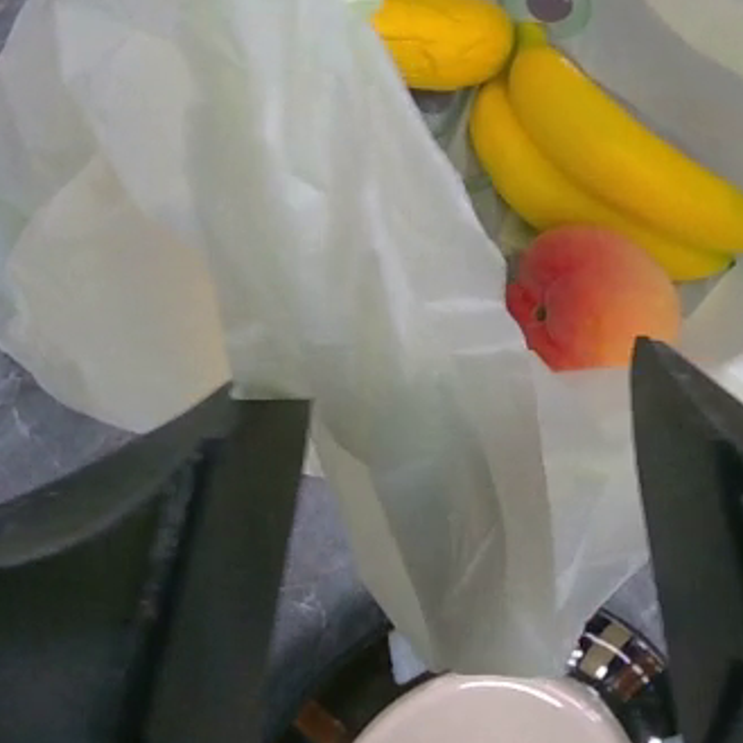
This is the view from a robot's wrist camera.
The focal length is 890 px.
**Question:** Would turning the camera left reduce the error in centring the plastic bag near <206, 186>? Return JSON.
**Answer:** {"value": "yes"}

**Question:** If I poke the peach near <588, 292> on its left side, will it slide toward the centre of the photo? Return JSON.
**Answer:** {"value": "no"}

